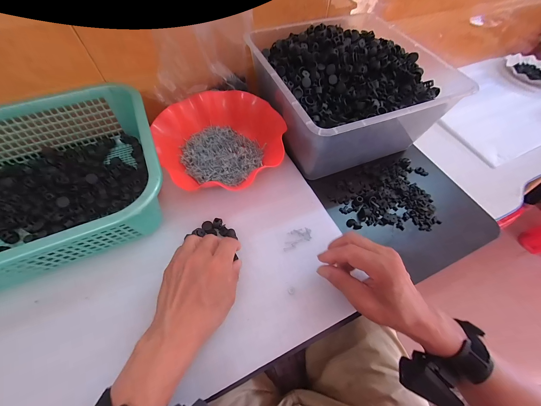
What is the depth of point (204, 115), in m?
0.376
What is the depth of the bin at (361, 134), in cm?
43.4
